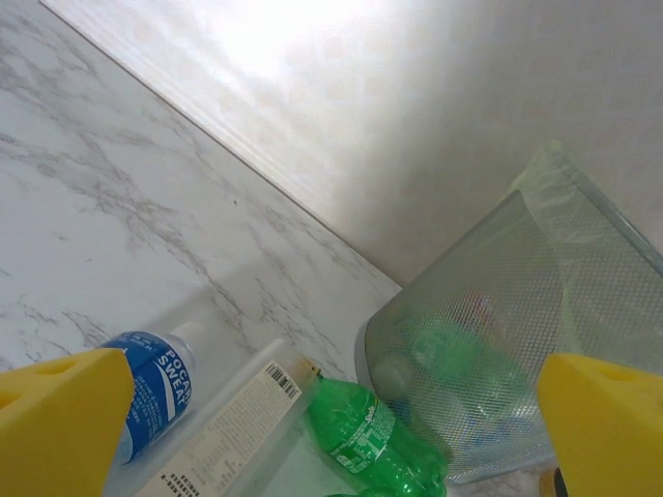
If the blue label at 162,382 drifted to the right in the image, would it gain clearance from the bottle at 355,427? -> No.
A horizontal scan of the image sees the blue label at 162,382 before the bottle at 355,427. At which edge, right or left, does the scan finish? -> Right.
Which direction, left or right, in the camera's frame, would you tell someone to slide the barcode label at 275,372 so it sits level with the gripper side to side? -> Right.
